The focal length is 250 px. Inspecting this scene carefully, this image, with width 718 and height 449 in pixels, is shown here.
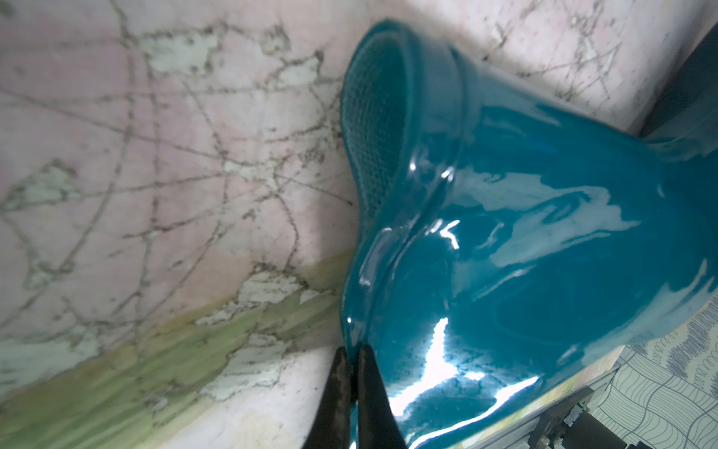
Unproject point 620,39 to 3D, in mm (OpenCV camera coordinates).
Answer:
(139, -87, 130)

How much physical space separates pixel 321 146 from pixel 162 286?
0.186 ft

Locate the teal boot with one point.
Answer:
(544, 233)

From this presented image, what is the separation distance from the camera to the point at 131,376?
72 mm

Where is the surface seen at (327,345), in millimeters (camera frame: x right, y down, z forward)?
(-11, 50, 105)

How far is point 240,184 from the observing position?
69 millimetres

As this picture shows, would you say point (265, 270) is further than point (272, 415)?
No

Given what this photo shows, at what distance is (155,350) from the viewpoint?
0.239 feet

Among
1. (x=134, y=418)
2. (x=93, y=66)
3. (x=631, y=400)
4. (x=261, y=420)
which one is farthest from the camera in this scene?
(x=631, y=400)

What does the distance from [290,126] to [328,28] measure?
1.00 inches

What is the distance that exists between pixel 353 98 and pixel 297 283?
2.33 inches

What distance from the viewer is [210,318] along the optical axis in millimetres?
78

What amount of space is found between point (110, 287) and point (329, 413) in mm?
63

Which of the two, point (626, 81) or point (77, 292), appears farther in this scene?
point (626, 81)

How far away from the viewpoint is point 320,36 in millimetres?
65

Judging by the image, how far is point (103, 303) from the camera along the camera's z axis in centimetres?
6.3

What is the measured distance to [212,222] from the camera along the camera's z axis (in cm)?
6.8

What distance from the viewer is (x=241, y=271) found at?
7.7 centimetres
